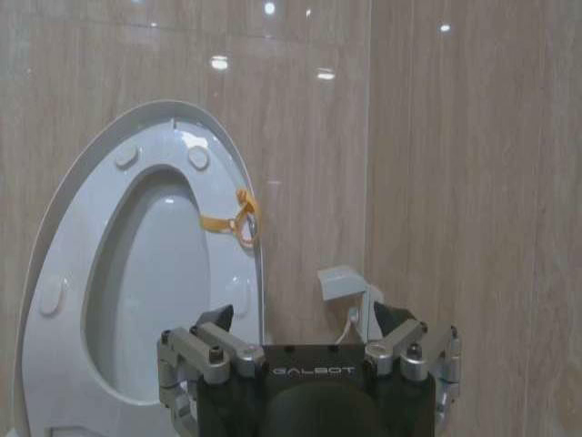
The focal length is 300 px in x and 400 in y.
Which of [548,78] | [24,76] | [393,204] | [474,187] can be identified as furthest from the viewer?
[24,76]

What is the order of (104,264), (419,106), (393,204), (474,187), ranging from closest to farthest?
(474,187)
(104,264)
(419,106)
(393,204)

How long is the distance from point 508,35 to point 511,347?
0.296 metres

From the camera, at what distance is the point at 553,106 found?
31.7 centimetres

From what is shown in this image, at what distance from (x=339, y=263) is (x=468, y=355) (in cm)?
44.1

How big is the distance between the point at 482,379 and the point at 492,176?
0.675 feet

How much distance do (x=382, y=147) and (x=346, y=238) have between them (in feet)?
0.704

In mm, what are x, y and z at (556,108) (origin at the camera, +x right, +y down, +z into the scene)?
(282, -89, 312)

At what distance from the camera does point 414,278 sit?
575 mm

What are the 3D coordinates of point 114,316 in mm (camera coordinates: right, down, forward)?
(-306, 124, 504)

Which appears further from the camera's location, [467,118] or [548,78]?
[467,118]

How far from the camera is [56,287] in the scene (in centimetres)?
45.6

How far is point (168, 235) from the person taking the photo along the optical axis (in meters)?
0.531

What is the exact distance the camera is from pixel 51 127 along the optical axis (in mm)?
781

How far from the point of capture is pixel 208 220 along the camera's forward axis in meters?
0.490

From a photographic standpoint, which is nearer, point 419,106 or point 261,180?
point 419,106

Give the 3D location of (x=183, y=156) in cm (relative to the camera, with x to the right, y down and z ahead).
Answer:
(-19.3, -8.5, 52.1)

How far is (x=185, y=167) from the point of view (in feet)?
1.688

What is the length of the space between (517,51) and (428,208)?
224 mm

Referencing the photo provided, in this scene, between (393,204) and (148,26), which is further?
(148,26)

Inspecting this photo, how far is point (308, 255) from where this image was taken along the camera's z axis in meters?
0.836

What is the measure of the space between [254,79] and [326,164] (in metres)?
0.267

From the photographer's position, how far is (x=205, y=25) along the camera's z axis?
80.8 cm
